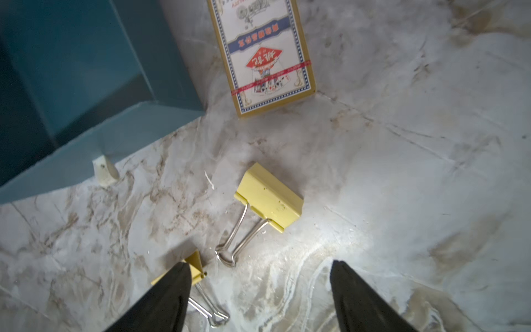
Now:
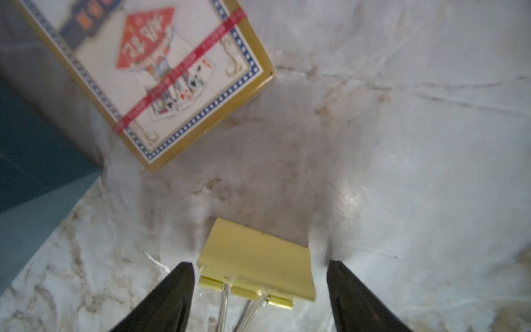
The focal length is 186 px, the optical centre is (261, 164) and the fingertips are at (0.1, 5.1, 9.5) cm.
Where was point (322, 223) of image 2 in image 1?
[316, 187]
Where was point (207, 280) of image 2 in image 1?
[238, 195]
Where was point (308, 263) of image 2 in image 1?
[300, 209]
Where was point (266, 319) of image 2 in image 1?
[261, 244]
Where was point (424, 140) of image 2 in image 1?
[385, 155]
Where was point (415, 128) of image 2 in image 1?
[382, 146]
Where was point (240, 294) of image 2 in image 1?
[255, 212]
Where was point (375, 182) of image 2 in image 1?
[353, 171]
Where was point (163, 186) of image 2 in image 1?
[233, 133]
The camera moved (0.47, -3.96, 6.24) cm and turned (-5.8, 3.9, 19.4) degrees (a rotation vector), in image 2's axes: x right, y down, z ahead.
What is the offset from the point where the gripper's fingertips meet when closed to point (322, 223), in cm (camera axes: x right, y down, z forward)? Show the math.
In image 1: (316, 187)
Lens distortion: small
Corrected for the turn = (316, 187) rotated by (5.8, -3.9, -19.4) degrees = (304, 151)
Shift in y = 151 - 223 = -72 px
Pixels from centre = 151 - 164 = -13 px
Depth = (focal length · move down - pixels from centre · move ahead) / shift = (186 · (-3.96) - (-13) · 6.24) / (-72) = (-736.56 - (-81.12)) / (-72) = -655.44 / (-72) = 9.1 cm
Right of the camera ≈ 3.0 cm
Down from the camera ≈ 2.7 cm
Offset = (right, down, depth) - fingertips = (3.0, 2.7, 9.1) - (0.1, 5.1, 9.5) = (2.9, -2.4, -0.4) cm
Between the fingers? no
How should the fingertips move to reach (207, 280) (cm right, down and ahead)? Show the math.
In image 1: (238, 195)
Lens distortion: small
Corrected for the turn = (238, 195) rotated by (5.8, -3.9, -19.4) degrees = (234, 184)
Shift in y = 184 - 280 = -96 px
Pixels from centre = 184 - 164 = 20 px
Depth = (focal length · move down - pixels from centre · move ahead) / shift = (186 · (-3.96) - 20 · 6.24) / (-96) = (-736.56 - 124.8) / (-96) = -861.36 / (-96) = 9.0 cm
Right of the camera ≈ -2.6 cm
Down from the camera ≈ 5.2 cm
Offset = (right, down, depth) - fingertips = (-2.6, 5.2, 9.0) - (0.1, 5.1, 9.5) = (-2.7, 0.1, -0.5) cm
Between the fingers? maybe
